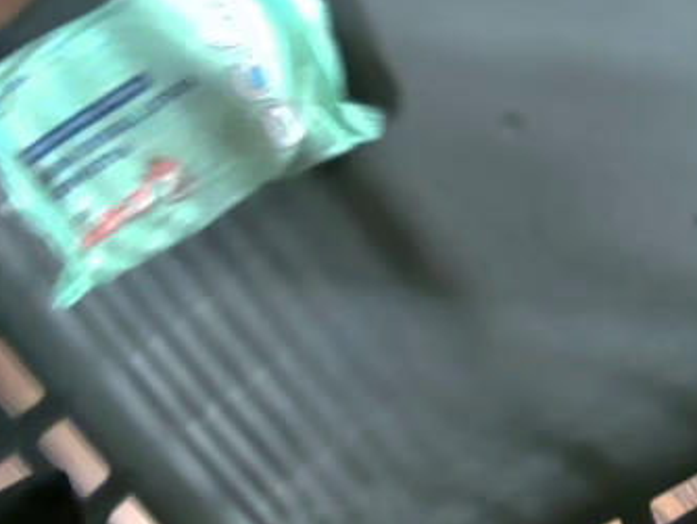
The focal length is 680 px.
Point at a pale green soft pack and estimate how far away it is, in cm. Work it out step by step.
Location: (172, 103)
Edges: (87, 15), (226, 210)
Size in the image = sqrt((226 - 87)**2 + (210 - 15)**2) = 239 px
Physical size ~ 6.6 cm
Distance from the camera = focal length * physical size / size in the image = 680 * 6.6 / 239 = 18.8 cm
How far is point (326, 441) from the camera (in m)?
0.240
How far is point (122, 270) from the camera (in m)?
0.211
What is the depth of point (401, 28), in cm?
19.9
